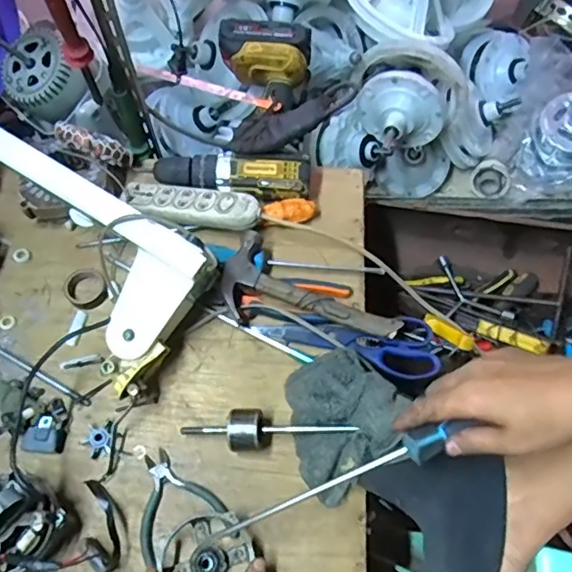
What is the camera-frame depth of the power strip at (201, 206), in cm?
65.8
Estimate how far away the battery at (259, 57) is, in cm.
70.5
